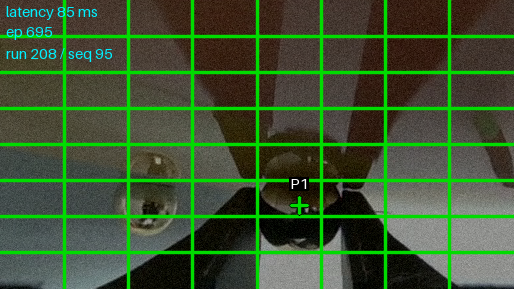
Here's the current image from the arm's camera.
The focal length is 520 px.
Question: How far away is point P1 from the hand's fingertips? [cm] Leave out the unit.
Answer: 2.1

